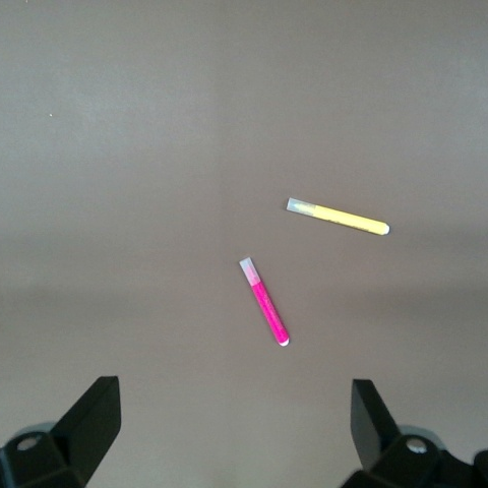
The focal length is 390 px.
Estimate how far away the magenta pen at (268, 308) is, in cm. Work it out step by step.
Physical size ≈ 13.4 cm
Endpoints: (244, 259), (286, 345)
Apparent size = √((286 − 244)² + (345 − 259)²) = 96 px
Depth = focal length × physical size / apparent size = 390 × 13.4 / 96 = 54.4 cm
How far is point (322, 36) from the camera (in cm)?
45.7
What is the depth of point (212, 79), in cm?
47.6
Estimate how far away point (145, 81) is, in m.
0.482
